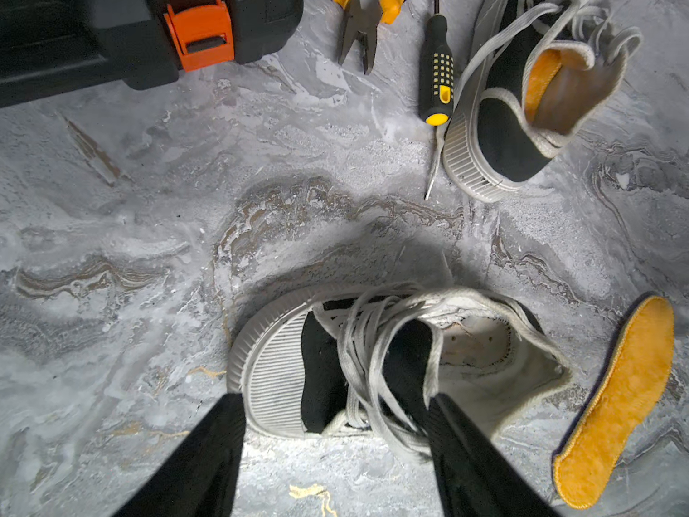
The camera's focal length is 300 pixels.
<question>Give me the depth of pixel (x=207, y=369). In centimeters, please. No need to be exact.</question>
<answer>about 22 cm</answer>
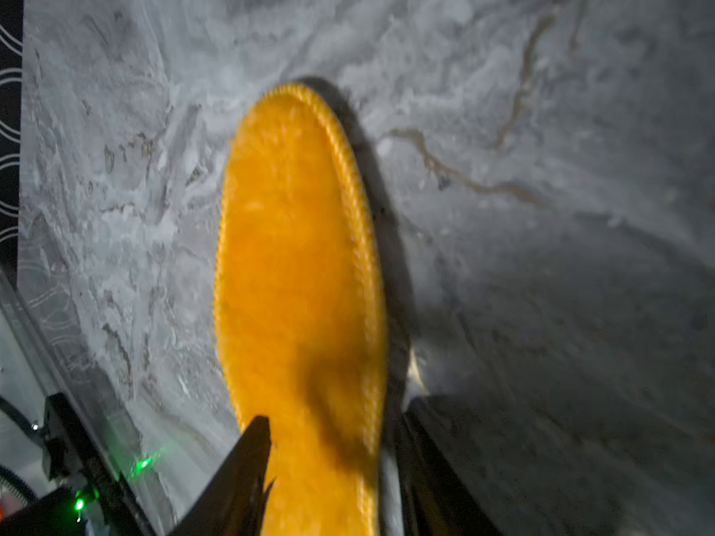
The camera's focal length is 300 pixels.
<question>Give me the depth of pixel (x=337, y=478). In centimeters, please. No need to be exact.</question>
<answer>about 9 cm</answer>
